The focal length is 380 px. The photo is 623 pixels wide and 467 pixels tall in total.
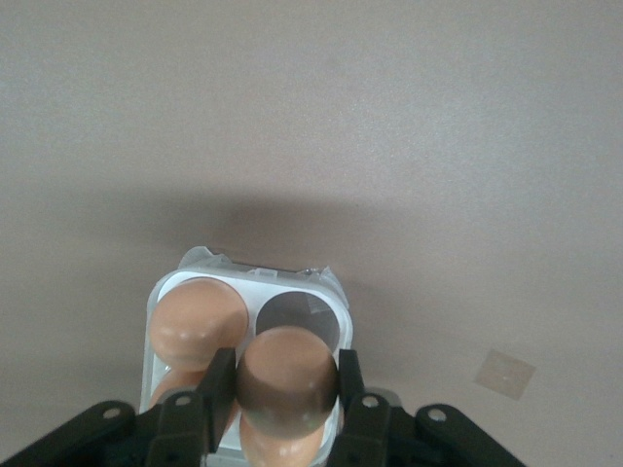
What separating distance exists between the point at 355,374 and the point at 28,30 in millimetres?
242

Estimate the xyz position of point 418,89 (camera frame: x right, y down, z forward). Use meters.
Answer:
(0.055, -0.077, 0.198)

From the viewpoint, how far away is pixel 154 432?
108 millimetres

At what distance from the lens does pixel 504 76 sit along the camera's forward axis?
19.5 cm

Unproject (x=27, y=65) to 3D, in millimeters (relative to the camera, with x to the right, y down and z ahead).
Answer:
(-157, -93, 204)

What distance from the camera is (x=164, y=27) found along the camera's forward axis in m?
0.198

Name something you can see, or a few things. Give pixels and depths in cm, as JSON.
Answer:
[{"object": "brown egg", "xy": [289, 374], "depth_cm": 13.8}, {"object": "box", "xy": [176, 282], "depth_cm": 18.3}]

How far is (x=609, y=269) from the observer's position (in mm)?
207

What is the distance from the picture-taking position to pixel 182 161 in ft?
0.684

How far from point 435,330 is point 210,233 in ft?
0.460

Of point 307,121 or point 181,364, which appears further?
point 307,121

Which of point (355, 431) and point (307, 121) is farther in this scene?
point (307, 121)

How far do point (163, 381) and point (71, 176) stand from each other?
127 millimetres

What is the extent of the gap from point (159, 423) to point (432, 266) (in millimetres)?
156

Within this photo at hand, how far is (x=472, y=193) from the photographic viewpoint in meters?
0.204

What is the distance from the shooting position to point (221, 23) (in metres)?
0.197

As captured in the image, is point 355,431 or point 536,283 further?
point 536,283

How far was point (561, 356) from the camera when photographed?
21.6 centimetres
